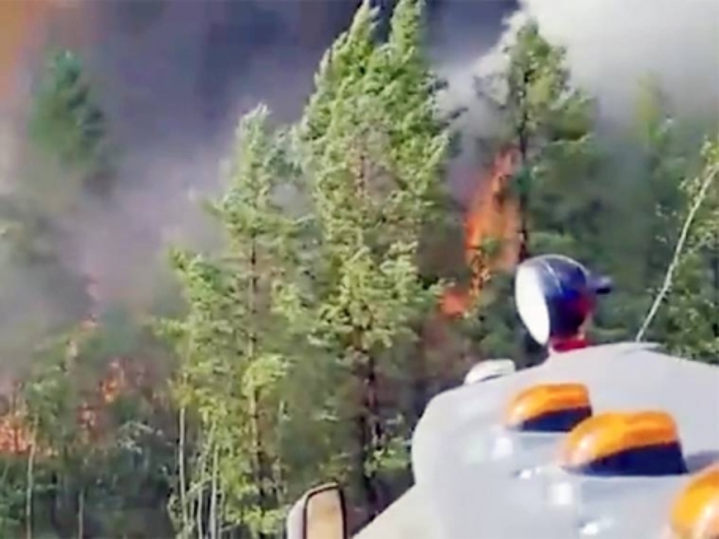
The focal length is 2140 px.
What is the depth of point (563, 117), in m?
6.501
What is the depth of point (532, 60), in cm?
648.4
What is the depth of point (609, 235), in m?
6.518
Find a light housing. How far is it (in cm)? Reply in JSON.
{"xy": [555, 297], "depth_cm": 445.9}
